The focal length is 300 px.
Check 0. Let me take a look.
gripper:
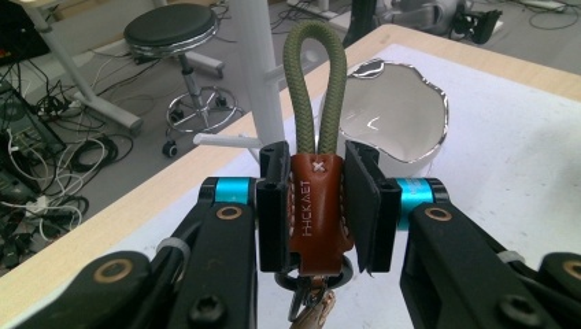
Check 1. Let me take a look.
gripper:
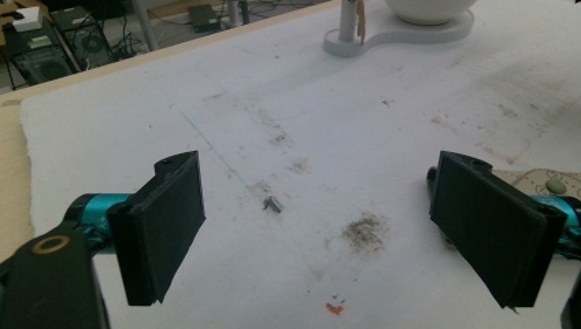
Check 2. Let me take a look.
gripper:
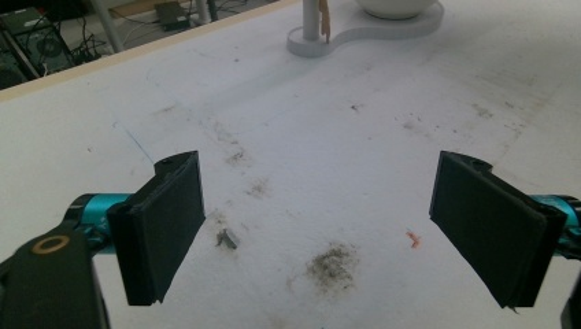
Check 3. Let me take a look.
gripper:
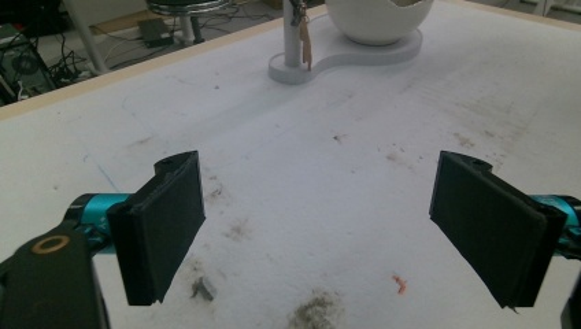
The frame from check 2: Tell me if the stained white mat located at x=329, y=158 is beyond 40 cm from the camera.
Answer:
Nope.
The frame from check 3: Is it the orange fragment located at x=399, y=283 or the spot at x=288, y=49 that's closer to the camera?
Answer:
The orange fragment located at x=399, y=283.
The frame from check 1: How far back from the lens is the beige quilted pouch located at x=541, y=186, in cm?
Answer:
17.7 cm.
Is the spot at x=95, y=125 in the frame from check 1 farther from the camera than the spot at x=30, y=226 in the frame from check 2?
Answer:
Yep.
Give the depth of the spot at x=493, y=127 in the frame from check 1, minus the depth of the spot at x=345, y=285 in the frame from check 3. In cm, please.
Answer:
10.0 cm.
